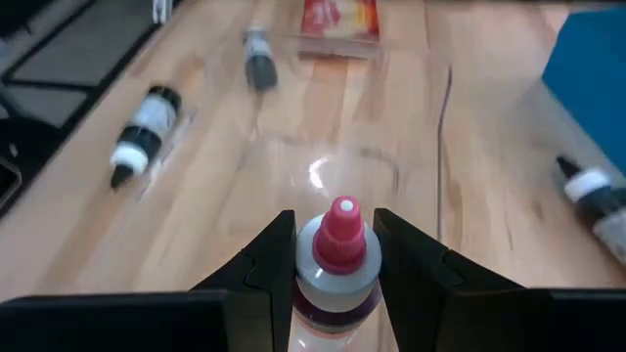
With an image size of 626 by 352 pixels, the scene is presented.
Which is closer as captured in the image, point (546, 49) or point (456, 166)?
point (456, 166)

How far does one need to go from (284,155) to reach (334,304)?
225mm

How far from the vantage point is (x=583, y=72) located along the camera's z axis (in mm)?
303

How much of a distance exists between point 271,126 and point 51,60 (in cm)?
231.6

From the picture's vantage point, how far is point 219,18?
1.531 ft

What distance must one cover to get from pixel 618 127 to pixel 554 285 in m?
0.162

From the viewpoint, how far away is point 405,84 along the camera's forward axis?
0.361 meters

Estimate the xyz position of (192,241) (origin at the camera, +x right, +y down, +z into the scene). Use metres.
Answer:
(-0.095, 0.054, 0.251)

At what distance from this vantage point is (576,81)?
31.1 cm

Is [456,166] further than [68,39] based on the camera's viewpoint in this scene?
No

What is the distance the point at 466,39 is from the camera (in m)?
0.414

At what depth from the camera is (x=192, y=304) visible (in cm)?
3.4

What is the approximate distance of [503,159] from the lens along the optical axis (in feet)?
0.959

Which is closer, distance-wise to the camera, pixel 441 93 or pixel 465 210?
pixel 465 210

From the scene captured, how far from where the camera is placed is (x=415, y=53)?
0.398 metres

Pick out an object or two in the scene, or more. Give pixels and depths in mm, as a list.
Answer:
- shoulder (336, 279): 84 mm
- red cap (341, 217): 76 mm

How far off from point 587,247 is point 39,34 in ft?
9.649

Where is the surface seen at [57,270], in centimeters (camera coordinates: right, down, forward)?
(-19.4, 7.4, 23.9)
